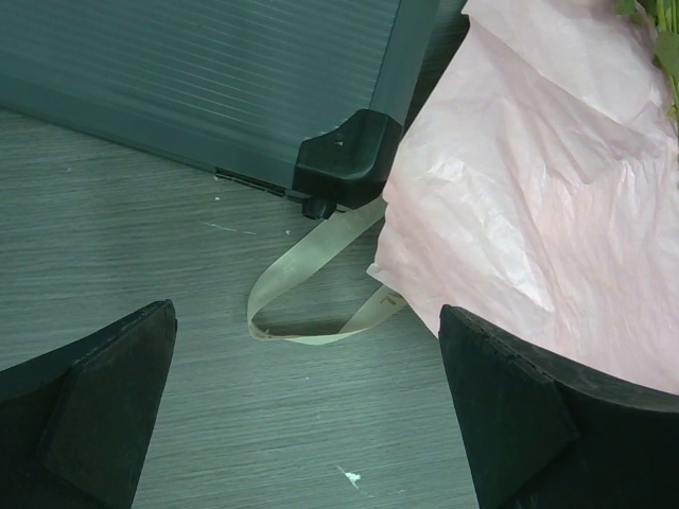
**Can you tell how far point column 385, row 273 is from the camera (centimetres)?**
~20.0 cm

**Could you estimate how far point column 674, row 62 is from the camera (centimetres)?**
~33.9 cm

**What's the depth of point column 32, row 419 in this frame (centimetres)?**
~7.1 cm

**Between point column 39, row 74 and point column 581, row 320, which is further from where the shot was taken?**
point column 581, row 320

**How far away does point column 1, row 204 sit from the point where this was shot (centimetres)?**
~30.6 cm

**Compute the depth of point column 275, row 340 in camera coordinates. (Unit: centimetres)**
~33.1 cm

